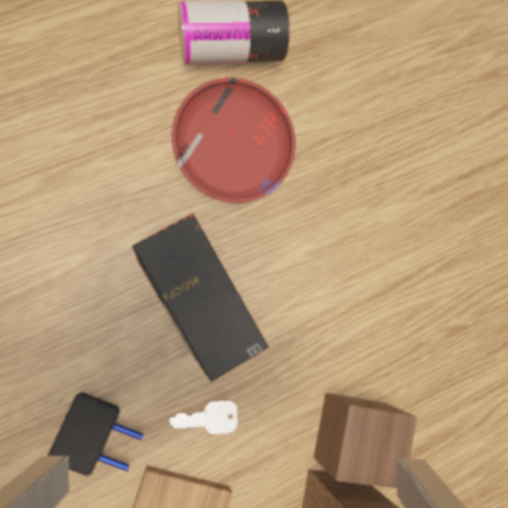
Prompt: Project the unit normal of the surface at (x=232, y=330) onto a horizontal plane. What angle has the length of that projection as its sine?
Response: roughly 0°

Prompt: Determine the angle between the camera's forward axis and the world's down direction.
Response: roughly 12°

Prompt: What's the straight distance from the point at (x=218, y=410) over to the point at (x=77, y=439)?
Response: roughly 3.2in

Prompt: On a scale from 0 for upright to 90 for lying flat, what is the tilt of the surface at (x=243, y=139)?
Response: roughly 90°

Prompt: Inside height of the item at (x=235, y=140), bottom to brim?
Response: roughly 0.4in

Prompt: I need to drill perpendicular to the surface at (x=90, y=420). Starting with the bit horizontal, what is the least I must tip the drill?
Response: roughly 90°

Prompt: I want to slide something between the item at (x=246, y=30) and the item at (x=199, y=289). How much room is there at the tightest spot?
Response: roughly 4.0in

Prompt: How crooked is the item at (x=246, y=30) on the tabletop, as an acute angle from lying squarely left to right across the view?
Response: roughly 7°

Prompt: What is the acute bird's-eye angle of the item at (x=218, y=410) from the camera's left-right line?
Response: roughly 1°

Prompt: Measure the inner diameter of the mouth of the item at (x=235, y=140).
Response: roughly 2.8in

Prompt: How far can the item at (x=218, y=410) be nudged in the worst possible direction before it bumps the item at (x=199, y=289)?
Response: roughly 1.2in

